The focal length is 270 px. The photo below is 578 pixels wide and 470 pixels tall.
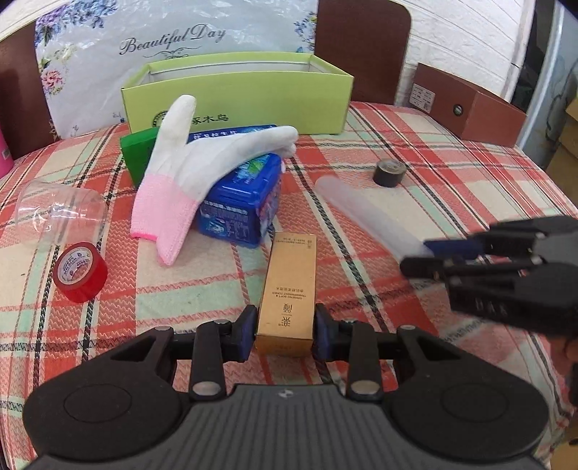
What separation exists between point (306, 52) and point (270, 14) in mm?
98

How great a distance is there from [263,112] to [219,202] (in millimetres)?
178

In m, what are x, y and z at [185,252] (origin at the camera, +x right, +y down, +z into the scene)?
(-0.078, 0.005, 0.199)

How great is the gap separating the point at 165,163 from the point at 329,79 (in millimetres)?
216

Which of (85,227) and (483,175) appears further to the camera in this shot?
(483,175)

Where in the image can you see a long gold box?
[289, 289]

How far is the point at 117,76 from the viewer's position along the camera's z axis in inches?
12.13

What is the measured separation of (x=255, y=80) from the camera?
0.851 ft

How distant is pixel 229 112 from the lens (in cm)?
28.3

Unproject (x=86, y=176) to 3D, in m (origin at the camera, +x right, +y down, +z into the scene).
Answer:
(-0.239, -0.082, 0.251)

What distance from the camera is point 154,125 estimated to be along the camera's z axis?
0.265 m

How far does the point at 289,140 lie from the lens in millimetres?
192

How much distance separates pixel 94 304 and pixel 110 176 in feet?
0.545

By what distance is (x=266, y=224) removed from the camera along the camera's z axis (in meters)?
0.203

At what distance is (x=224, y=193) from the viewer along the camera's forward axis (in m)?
0.170

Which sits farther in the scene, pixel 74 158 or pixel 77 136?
pixel 77 136

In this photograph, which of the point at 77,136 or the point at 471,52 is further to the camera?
the point at 471,52

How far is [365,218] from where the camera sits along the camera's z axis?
0.789 ft
